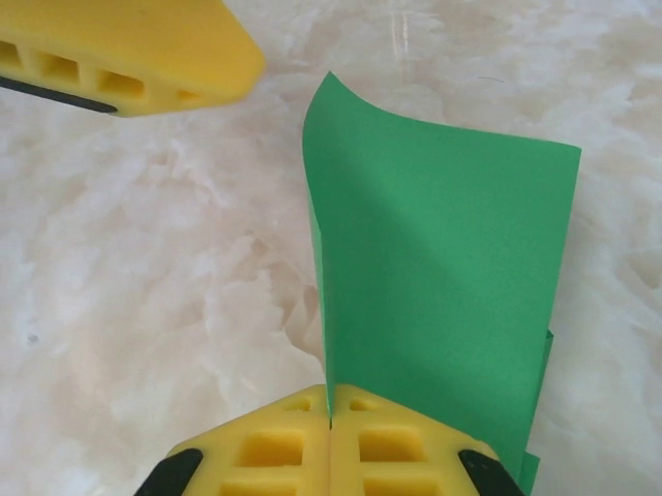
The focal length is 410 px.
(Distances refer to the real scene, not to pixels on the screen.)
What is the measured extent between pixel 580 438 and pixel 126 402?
0.14 metres

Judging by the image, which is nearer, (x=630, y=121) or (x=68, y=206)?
(x=630, y=121)

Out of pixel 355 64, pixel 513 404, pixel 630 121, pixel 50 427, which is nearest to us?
pixel 513 404

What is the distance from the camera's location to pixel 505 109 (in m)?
0.20

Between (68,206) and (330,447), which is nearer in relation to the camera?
(330,447)

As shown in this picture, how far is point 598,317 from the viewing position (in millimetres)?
131

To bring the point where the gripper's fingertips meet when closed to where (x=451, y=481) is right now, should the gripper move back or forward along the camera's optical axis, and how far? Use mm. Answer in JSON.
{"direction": "back", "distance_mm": 38}

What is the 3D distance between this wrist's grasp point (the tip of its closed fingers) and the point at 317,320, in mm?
57

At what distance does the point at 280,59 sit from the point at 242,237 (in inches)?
5.67

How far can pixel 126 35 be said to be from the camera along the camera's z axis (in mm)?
75

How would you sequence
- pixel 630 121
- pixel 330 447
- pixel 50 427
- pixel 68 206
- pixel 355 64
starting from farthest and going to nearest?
1. pixel 355 64
2. pixel 68 206
3. pixel 630 121
4. pixel 50 427
5. pixel 330 447

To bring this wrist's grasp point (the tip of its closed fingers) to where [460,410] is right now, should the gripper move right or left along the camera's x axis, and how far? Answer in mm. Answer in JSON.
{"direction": "right", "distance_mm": 38}

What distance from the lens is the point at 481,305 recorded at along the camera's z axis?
0.447 ft

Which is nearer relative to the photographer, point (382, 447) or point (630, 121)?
point (382, 447)

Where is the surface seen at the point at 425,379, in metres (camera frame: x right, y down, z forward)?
(0.029, 0.039, 0.125)

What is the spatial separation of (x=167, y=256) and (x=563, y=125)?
188 mm

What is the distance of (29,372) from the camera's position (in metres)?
0.16

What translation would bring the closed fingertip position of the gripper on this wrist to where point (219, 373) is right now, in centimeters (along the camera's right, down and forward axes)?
(-4.0, 0.7, 4.9)

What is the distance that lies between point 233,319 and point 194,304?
0.02m

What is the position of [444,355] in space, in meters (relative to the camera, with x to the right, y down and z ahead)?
(0.036, 0.033, 0.129)

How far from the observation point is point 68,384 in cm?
15.0

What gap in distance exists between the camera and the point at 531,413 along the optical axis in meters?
0.12

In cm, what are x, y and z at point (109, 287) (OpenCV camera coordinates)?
(-9.6, 1.5, 17.4)

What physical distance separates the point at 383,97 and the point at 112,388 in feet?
0.61

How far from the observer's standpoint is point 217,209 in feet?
0.62

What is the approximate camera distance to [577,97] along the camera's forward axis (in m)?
0.19

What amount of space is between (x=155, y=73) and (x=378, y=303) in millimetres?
97
